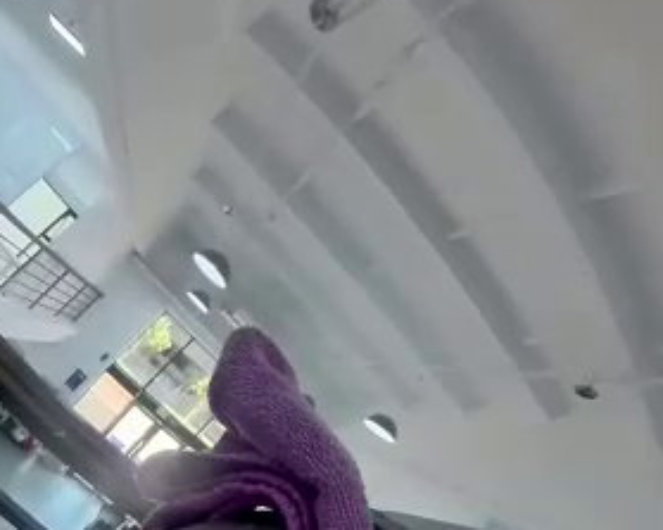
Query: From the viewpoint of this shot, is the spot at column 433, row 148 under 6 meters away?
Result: Yes.
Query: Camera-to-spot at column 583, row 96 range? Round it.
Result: 2.0 meters.
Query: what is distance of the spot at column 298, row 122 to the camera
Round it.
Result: 3.9 meters.
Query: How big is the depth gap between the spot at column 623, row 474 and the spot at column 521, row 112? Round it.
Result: 0.6 meters.
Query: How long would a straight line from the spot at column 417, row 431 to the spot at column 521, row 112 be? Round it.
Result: 5.5 meters.
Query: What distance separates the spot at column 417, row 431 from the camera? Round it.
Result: 5.9 meters.
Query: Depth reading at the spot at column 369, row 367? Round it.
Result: 6.1 meters.
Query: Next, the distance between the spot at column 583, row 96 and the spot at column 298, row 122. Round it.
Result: 2.8 meters.
